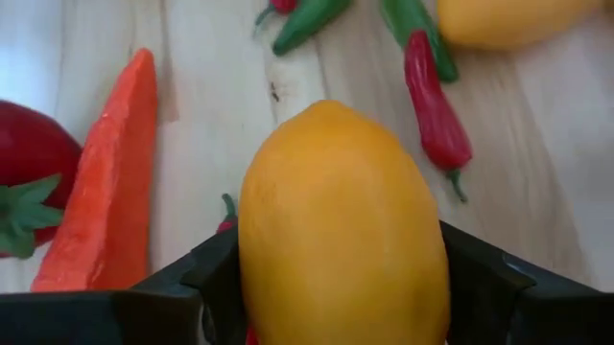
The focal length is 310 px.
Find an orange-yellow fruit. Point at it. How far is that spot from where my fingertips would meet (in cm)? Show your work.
Where the fingertips would meet: pixel (339, 230), depth ≈ 11.0 cm
Orange-yellow fruit: pixel (341, 230), depth ≈ 7.4 cm
Ahead = object depth − fingertip depth = 7.4 − 11.0 = -3.6 cm
Right of the fingertips ≈ -0.3 cm
Down from the fingertips ≈ -0.6 cm
Total distance = √(ahead² + right² + down²) = √((-3.6)² + (-0.3)² + (-0.6)²) = 3.7 cm
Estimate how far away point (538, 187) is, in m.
0.114
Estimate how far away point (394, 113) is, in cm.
13.2
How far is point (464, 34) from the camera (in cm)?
10.9
